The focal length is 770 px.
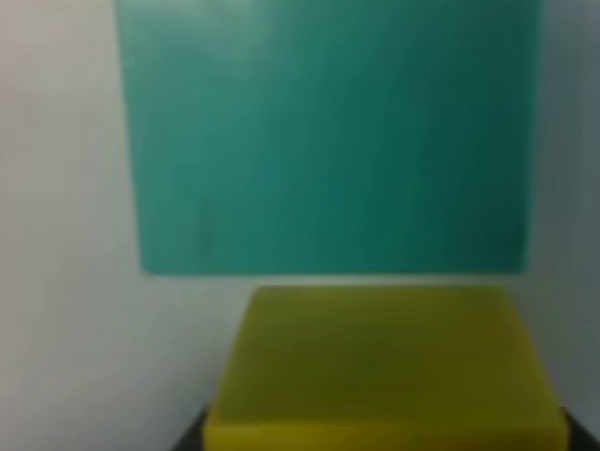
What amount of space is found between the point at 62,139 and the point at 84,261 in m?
0.018

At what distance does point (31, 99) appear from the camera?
0.111m

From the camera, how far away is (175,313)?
0.118 metres

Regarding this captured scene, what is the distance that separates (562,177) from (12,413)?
0.299ft

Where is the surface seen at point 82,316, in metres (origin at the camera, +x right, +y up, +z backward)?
(-0.032, -0.014, -0.118)

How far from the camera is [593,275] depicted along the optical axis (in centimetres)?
11.2

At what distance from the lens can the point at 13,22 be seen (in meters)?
0.108

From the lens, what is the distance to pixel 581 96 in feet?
0.349

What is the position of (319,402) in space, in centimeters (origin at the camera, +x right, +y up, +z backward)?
(0.3, -2.4, -10.3)

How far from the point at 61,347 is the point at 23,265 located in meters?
0.014

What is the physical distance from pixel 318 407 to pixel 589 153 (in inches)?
2.03

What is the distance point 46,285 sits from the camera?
117 mm

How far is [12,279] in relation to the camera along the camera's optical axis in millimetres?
117

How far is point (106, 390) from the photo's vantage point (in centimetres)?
12.2

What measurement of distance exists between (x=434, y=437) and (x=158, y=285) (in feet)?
0.152

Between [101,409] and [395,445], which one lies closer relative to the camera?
[395,445]

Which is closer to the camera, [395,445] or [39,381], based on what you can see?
[395,445]

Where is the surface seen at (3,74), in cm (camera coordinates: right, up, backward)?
(-4.0, 2.1, -11.0)

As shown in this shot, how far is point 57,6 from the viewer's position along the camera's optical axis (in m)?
0.107

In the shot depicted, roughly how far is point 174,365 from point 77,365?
0.014 m

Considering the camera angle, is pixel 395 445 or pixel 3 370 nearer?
pixel 395 445
